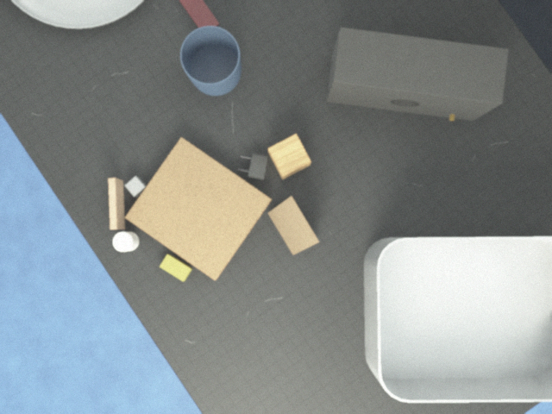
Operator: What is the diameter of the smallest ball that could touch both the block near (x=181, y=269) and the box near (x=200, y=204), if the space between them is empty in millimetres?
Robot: 7 mm
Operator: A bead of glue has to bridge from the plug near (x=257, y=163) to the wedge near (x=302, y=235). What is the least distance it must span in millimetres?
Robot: 43 mm
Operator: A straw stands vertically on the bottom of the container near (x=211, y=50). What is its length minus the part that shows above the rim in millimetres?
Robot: 70 mm
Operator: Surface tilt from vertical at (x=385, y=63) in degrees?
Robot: 90°
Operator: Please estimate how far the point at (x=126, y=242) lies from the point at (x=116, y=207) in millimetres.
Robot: 50 mm
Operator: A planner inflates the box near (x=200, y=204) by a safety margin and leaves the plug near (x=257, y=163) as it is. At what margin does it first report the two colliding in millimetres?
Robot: 7 mm
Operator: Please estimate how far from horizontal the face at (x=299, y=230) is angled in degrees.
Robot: 66°
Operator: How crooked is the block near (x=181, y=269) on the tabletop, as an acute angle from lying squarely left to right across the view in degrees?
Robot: 32°
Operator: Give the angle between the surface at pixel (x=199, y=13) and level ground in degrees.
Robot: 0°
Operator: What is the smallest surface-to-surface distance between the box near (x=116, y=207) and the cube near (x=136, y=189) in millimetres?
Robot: 6 mm
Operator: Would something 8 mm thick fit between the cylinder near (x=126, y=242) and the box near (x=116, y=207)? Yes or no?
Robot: no
